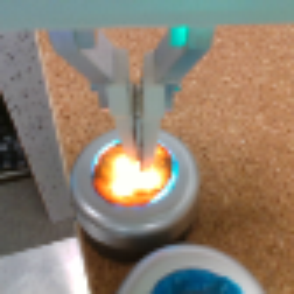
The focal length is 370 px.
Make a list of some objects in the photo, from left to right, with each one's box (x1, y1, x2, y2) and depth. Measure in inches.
silver round metal container: [70, 130, 200, 252]; 6.7 in
white bowl: [119, 245, 266, 294]; 6.1 in

